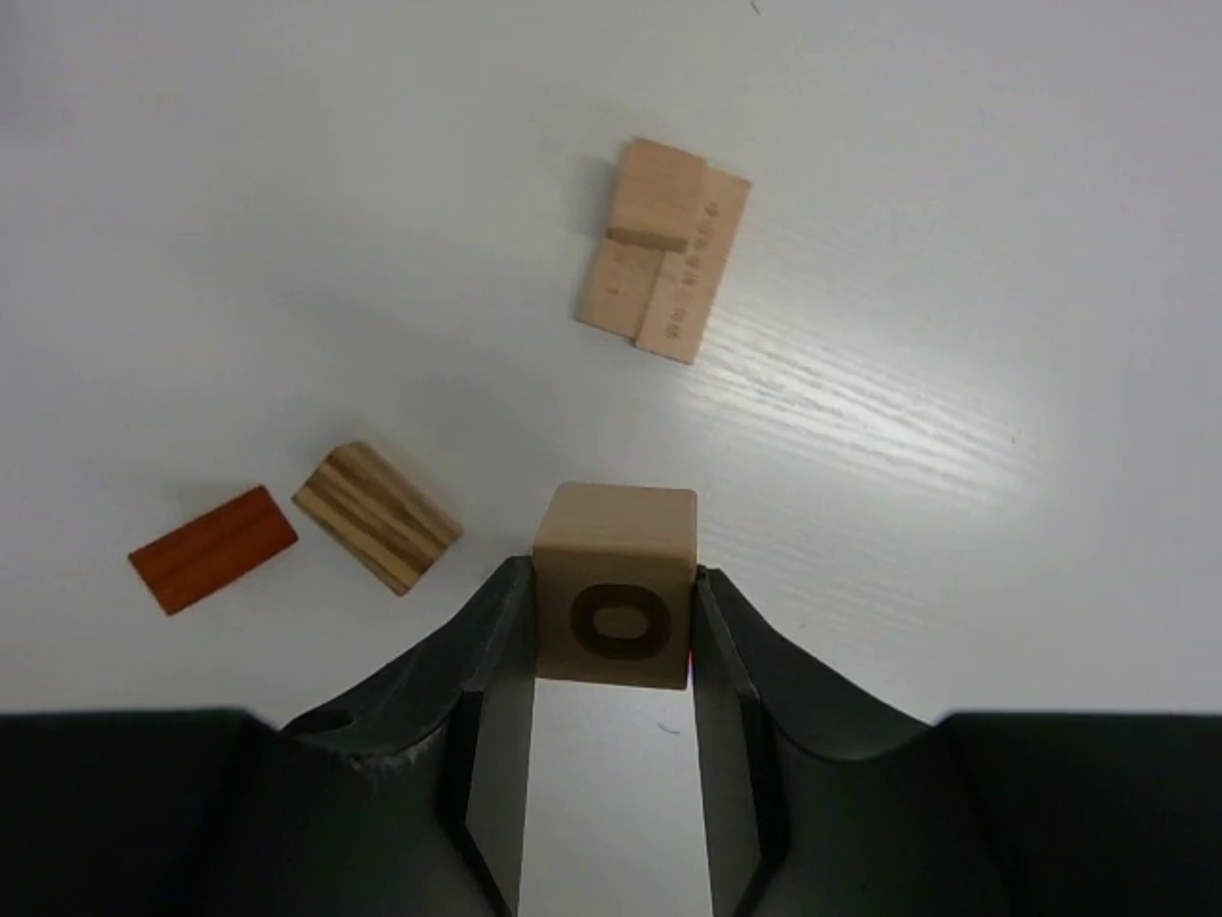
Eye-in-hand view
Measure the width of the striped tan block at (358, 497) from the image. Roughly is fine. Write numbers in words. thirty-eight millimetres
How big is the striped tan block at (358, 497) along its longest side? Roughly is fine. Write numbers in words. fifty-nine millimetres
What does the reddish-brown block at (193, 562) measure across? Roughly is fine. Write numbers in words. thirty millimetres
